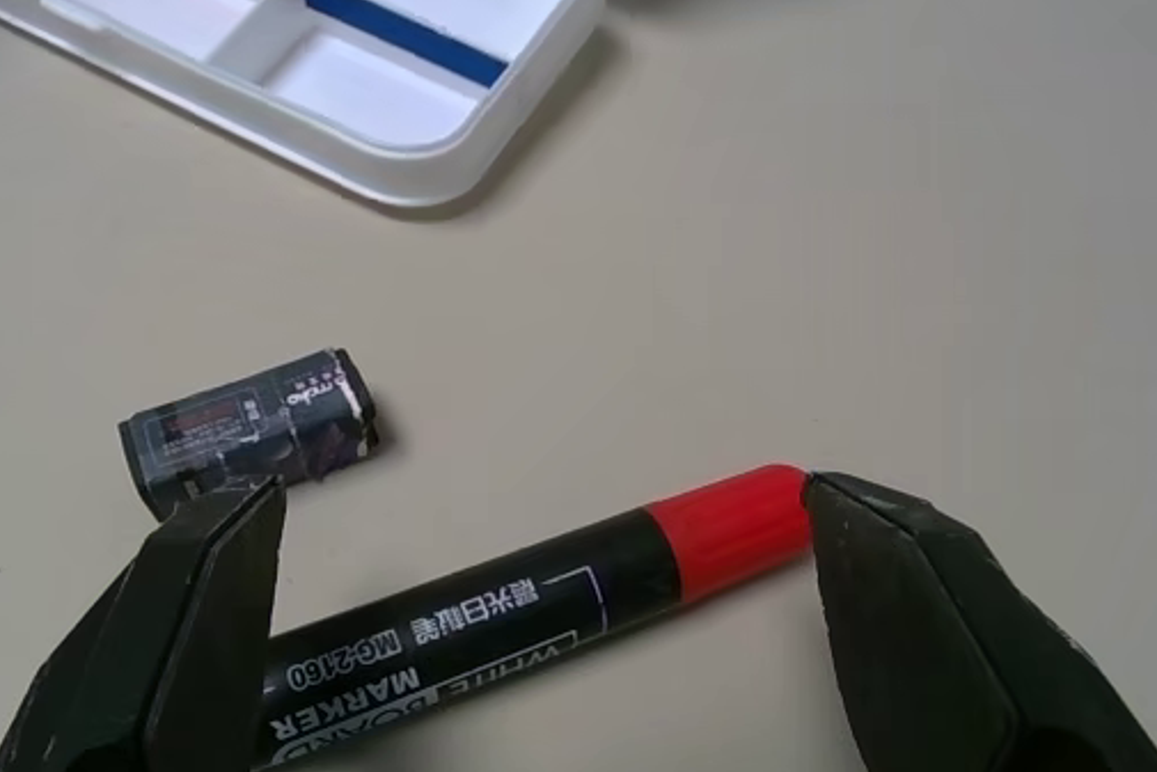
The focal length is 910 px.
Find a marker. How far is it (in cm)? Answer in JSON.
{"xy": [367, 667], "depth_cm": 13.4}
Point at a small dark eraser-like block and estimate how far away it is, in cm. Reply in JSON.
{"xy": [296, 420], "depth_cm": 15.5}
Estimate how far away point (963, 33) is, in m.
0.24
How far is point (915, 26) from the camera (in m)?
0.24
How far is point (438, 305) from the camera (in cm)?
18.7
